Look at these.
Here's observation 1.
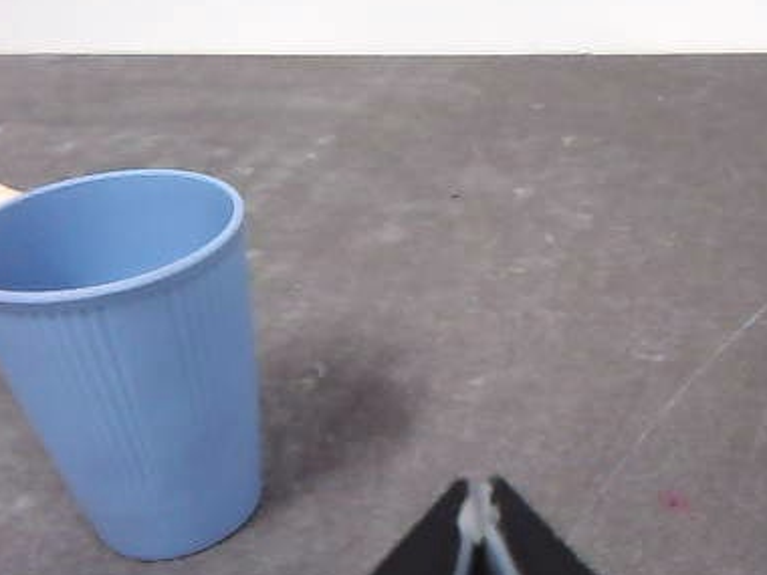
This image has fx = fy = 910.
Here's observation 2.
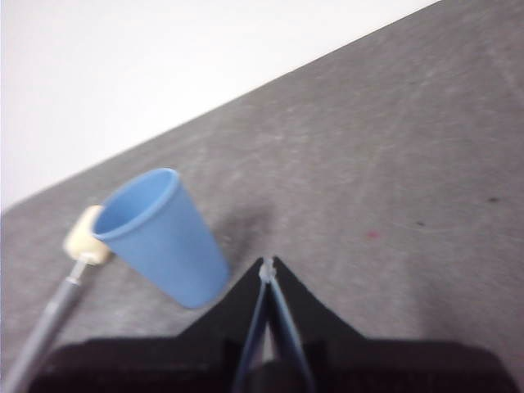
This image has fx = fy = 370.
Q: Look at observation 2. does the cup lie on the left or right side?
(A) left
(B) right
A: A
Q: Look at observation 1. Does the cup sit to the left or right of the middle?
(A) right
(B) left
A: B
